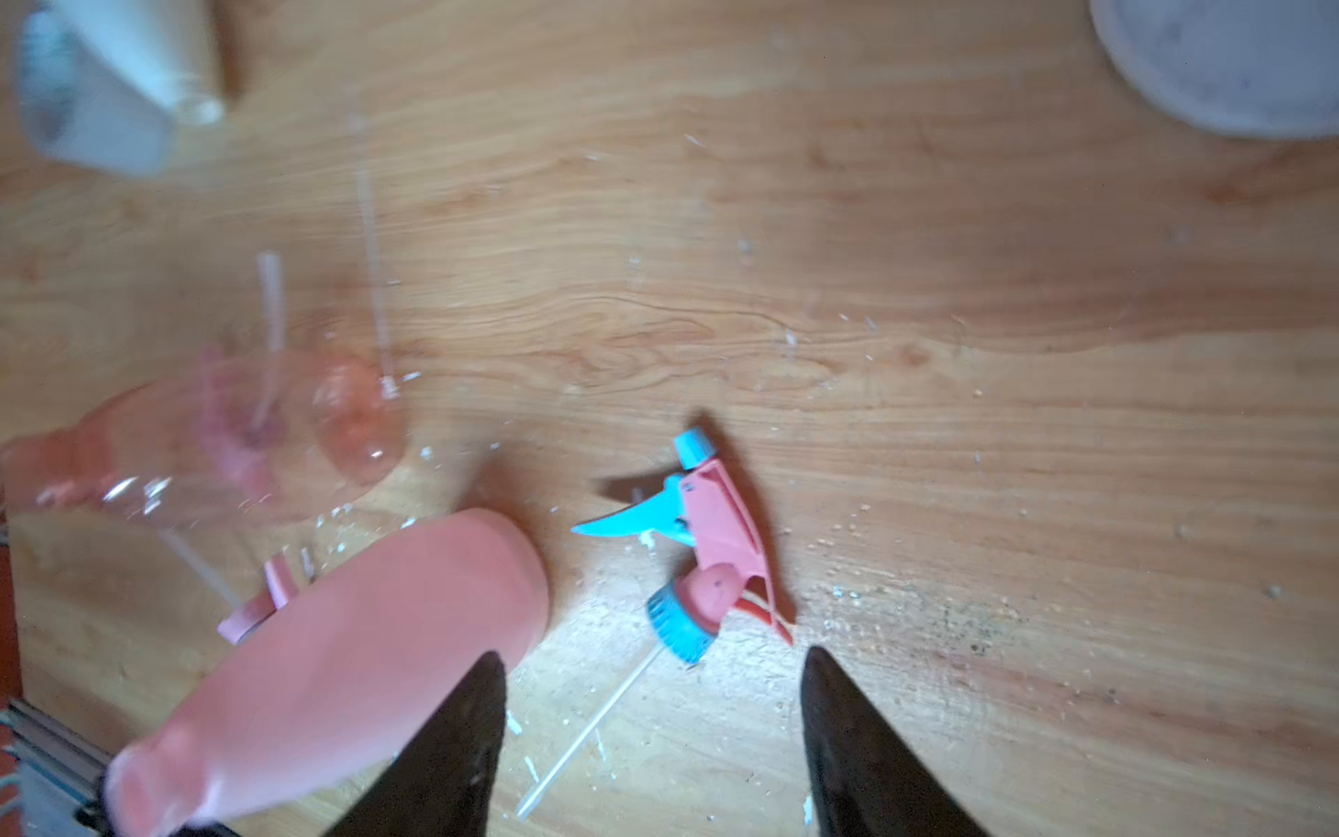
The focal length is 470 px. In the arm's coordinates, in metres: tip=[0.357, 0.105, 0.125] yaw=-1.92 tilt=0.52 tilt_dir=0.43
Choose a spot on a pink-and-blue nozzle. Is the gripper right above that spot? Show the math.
Pink-and-blue nozzle: at (713, 535)
Where the gripper would land: (760, 502)
Error right in the image ~ -0.017 m
Error up in the image ~ -0.011 m
Image right, in the arm's axes = (cos(yaw), sin(yaw)) = (cos(-1.92), sin(-1.92)) = (-0.342, -0.940)
Image up, in the arm's axes = (-sin(yaw), cos(yaw)) = (0.940, -0.342)
Move = error right * image right + error up * image up = -0.017 * (-0.342, -0.940) + (-0.011) * (0.940, -0.342) = (-0.005, 0.020) m
Goal = tip + move = (0.357, 0.105) + (-0.005, 0.020) = (0.352, 0.125) m
Distance to move = sqrt((-0.005)**2 + 0.020**2) = 0.021 m
Lined up (within 0.02 m)? 0.021 >= 0.02, so no
